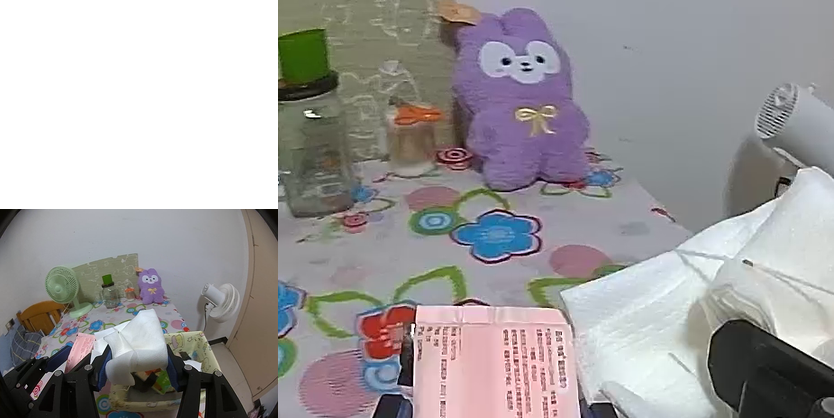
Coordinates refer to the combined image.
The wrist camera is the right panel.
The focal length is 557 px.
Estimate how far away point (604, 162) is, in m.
0.646
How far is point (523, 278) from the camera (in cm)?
45.0
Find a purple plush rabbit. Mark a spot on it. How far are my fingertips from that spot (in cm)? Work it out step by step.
Where the fingertips would meet: at (491, 414), depth ~ 13.1 cm
Purple plush rabbit: at (523, 100), depth ~ 56.7 cm
Ahead = object depth - fingertip depth = 56.7 - 13.1 = 43.6 cm
Right of the fingertips ~ 3.3 cm
Down from the fingertips ~ -21.3 cm
Distance = sqrt(ahead**2 + right**2 + down**2) = sqrt(43.6**2 + 3.3**2 + (-21.3)**2) = 48.6 cm
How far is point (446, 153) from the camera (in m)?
0.679
